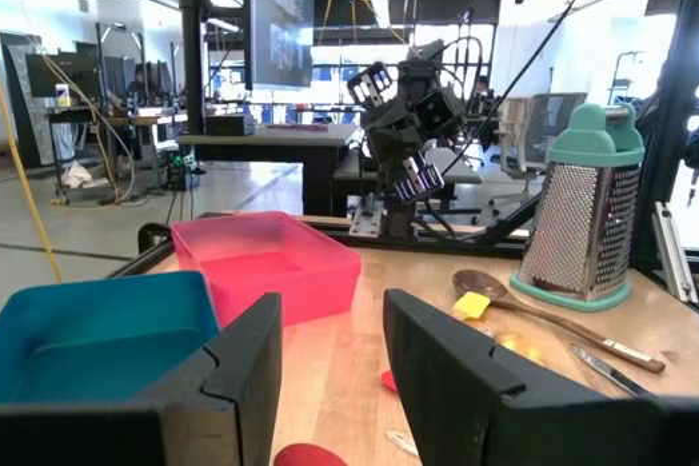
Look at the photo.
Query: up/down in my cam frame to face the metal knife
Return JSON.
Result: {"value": "down"}
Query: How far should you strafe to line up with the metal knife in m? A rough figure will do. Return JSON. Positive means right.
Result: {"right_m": 0.29}
